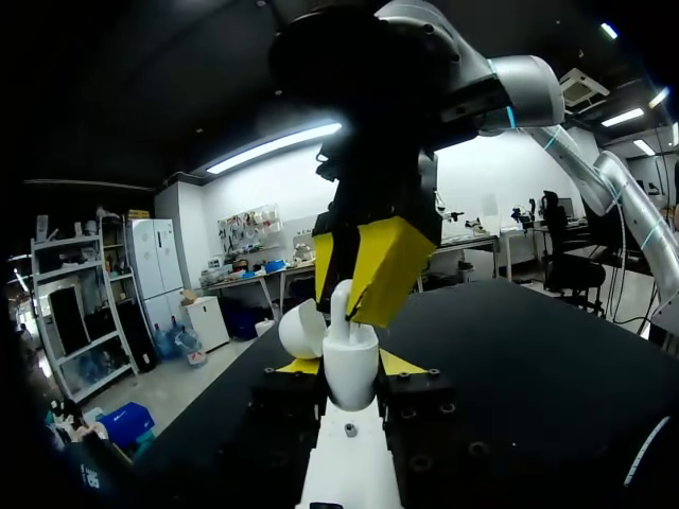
The 3D distance between the white earbud at (340, 305) and the spot at pixel (270, 268) comes to 292 cm.
The 3D distance between the spot at pixel (208, 280) and the spot at pixel (514, 399) comes to 346 cm.
The 3D distance between the spot at pixel (357, 287) and the spot at pixel (262, 308) comes to 312 cm.
The 3D distance between the spot at pixel (180, 238) and the spot at pixel (406, 239) comes to 376 cm.
